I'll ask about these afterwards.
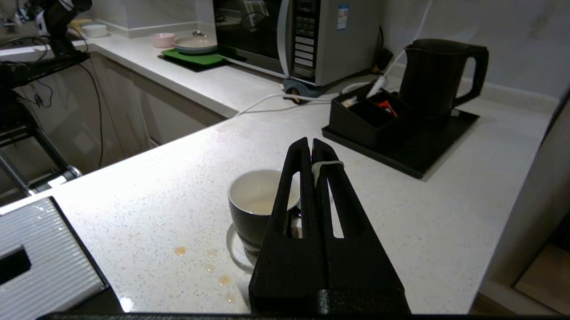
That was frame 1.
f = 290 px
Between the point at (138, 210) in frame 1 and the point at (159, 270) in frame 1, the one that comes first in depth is the point at (159, 270) in frame 1.
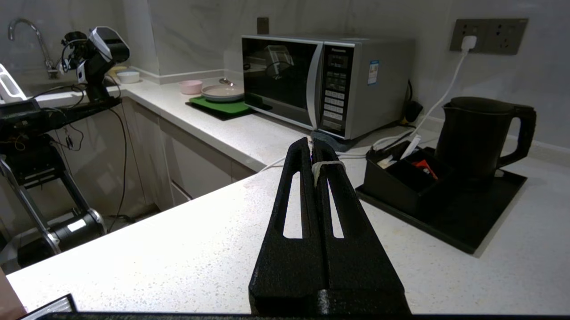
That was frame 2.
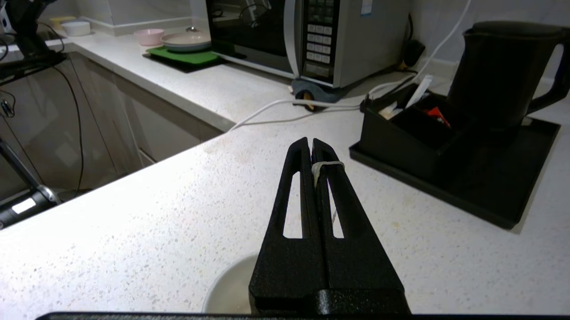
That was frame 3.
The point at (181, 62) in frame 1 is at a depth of 112 centimeters.
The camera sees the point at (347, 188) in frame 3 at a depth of 10 centimeters.
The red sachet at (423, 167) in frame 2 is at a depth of 64 centimeters.
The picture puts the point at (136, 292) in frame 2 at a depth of 41 centimeters.
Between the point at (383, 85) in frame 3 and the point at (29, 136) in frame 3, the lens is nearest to the point at (383, 85) in frame 3.
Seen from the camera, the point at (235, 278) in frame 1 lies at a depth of 37 centimeters.
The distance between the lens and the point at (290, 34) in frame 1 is 82 centimeters.
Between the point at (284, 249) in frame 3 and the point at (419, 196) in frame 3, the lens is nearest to the point at (284, 249) in frame 3.
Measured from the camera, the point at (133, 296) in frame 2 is 40 centimeters away.
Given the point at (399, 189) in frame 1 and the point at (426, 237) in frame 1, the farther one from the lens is the point at (399, 189) in frame 1.
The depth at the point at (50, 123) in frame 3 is 129 centimeters.
